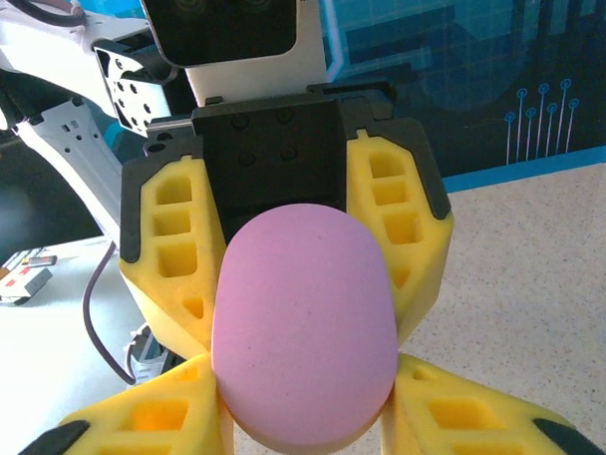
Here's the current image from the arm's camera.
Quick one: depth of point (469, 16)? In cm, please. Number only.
62.6
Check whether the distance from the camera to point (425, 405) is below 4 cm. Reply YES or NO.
NO
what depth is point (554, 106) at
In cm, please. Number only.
70.5
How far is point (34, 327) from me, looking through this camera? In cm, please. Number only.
66.3
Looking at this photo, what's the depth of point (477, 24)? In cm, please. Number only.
63.3
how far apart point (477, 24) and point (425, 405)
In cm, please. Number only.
72.0
